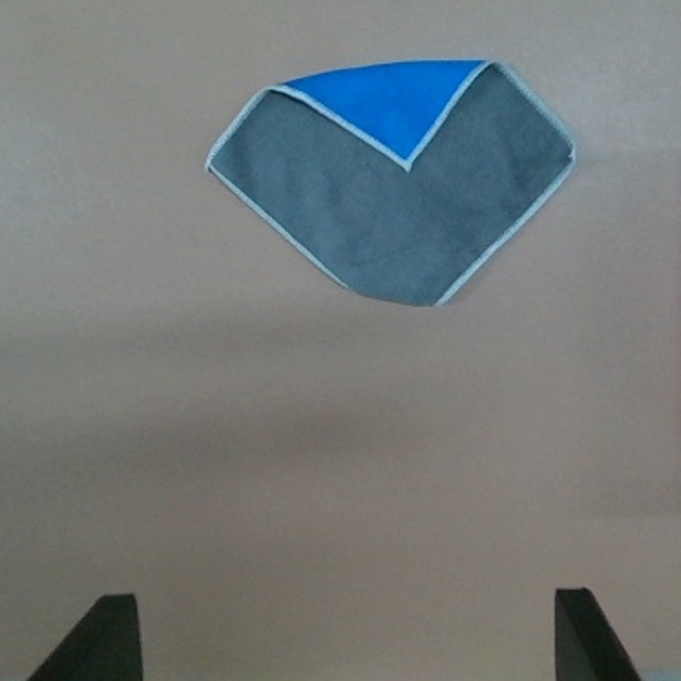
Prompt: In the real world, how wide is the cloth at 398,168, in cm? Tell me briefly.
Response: The estimated width of the cloth at 398,168 is 21.8 centimetres.

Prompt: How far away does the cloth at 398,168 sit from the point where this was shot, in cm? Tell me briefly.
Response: The cloth at 398,168 has a depth from the camera of 61.5 centimetres.

